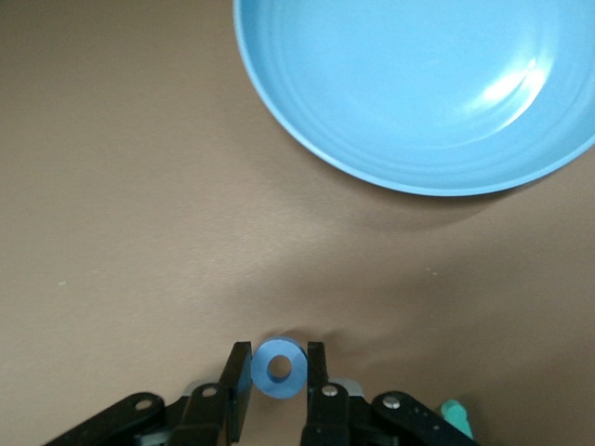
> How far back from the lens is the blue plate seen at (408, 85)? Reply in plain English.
The distance between the lens and the blue plate seen at (408, 85) is 7.4 in.
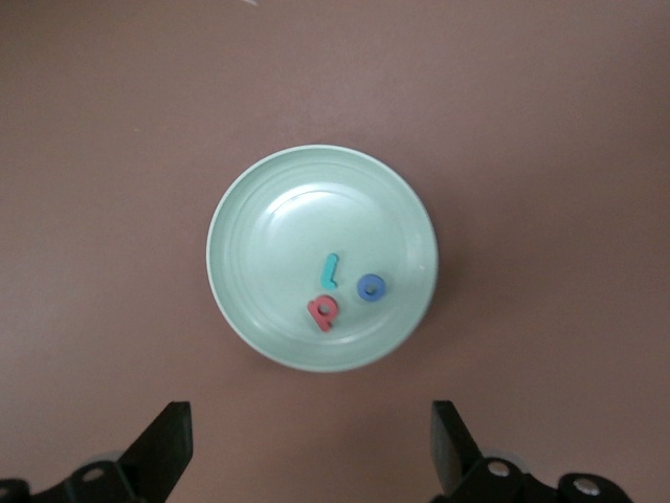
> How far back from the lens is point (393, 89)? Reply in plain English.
The distance between the lens and point (393, 89) is 13.4 in.
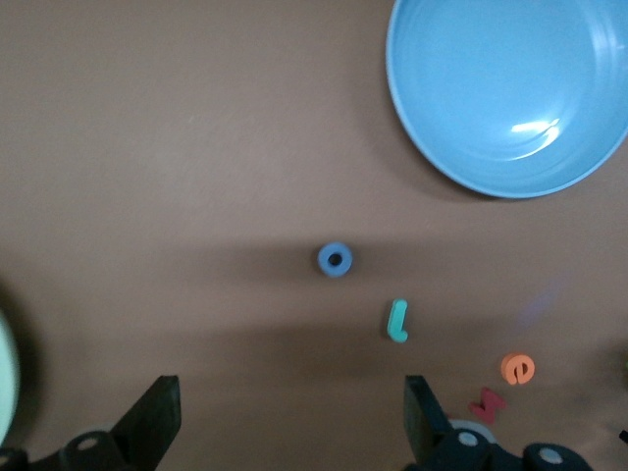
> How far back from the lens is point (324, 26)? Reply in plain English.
The distance between the lens and point (324, 26) is 10.9 in.
